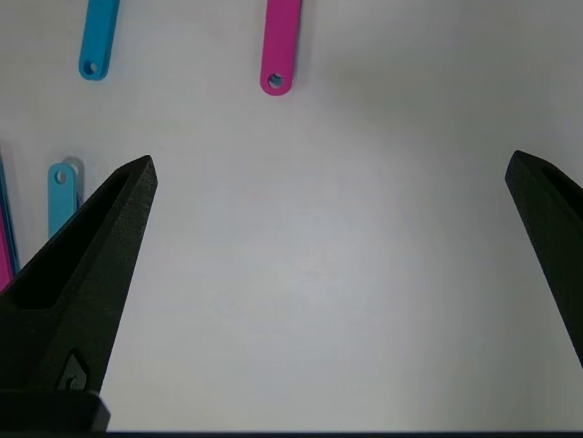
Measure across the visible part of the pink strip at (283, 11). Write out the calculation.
True size ≈ 2.1 cm
Endpoints: (266, 9), (300, 13)
Apparent size = √((300 - 266)² + (13 - 9)²) = 34 px
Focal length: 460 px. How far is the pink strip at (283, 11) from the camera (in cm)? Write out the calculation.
Distance from the camera = focal length · true size / apparent size = 460 · 2.1 / 34 = 28.4 cm
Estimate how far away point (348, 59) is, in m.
0.28
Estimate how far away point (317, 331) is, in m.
0.30
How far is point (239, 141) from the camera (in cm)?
30.1
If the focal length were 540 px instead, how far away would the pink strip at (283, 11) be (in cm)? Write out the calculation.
Distance from the camera = focal length · true size / apparent size = 540 · 2.1 / 34 = 33.4 cm
